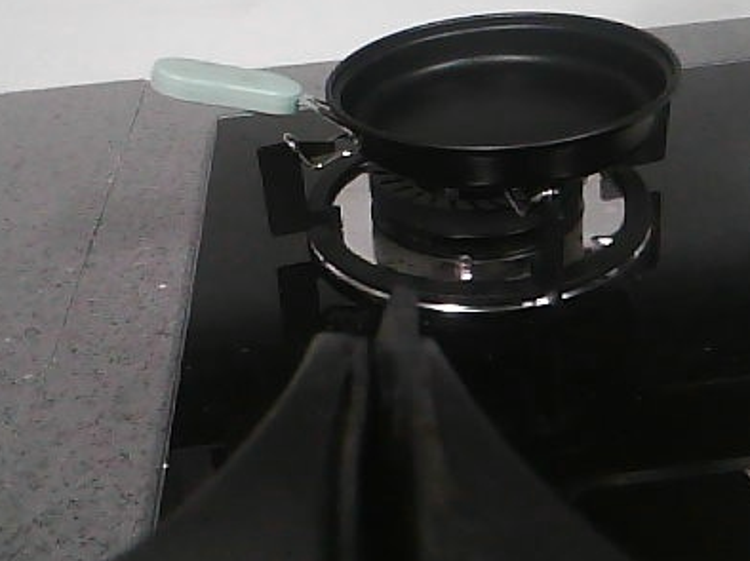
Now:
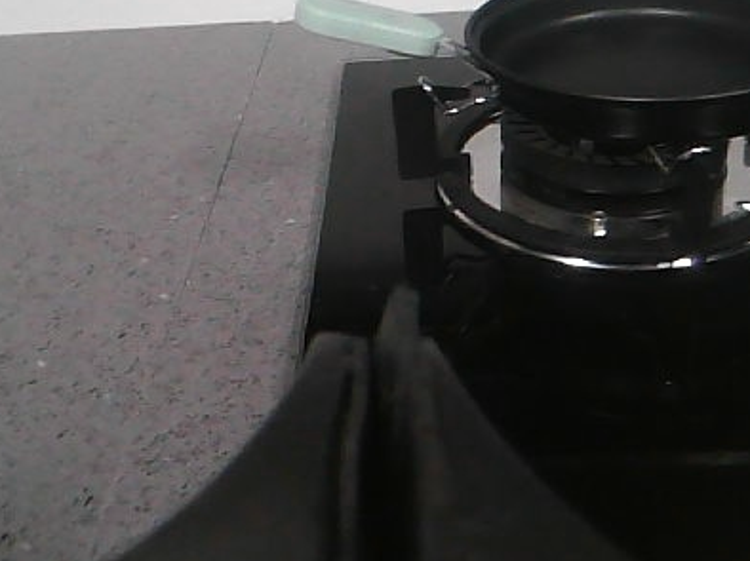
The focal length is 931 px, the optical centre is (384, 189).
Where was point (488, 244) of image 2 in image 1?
[360, 296]
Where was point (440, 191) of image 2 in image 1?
[312, 245]
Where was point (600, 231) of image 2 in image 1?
[466, 275]
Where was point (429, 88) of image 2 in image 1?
[293, 144]
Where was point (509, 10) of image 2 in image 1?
[368, 64]
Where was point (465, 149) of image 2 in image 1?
[335, 202]
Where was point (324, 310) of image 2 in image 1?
[195, 377]
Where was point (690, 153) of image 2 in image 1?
[540, 196]
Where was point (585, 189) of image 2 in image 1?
[450, 234]
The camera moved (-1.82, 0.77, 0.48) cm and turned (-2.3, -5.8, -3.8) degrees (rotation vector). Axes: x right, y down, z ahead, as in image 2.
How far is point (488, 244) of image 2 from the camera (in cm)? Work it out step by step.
Match in image 1: (360, 296)
Lens distortion: small
With the camera's turn undone = (360, 296) rotated by (2.3, 5.8, 3.8) degrees = (448, 260)
Parallax in x = 448 - 488 = -40 px
Pixels from centre = 448 - 384 = 64 px
Depth = (focal length * move right - pixels from centre * move ahead) / parallax = (931 * (-1.82) - 64 * 0.48) / (-40) = (-1694.42 - 30.72) / (-40) = -1725.14 / (-40) = 43.1 cm
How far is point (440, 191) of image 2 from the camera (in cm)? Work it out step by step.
Match in image 1: (312, 245)
Lens distortion: small
With the camera's turn undone = (312, 245) rotated by (2.3, 5.8, 3.8) degrees = (404, 206)
Parallax in x = 404 - 440 = -36 px
Pixels from centre = 404 - 384 = 20 px
Depth = (focal length * move right - pixels from centre * move ahead) / parallax = (931 * (-1.82) - 20 * 0.48) / (-36) = (-1694.42 - 9.6) / (-36) = -1704.02 / (-36) = 47.3 cm
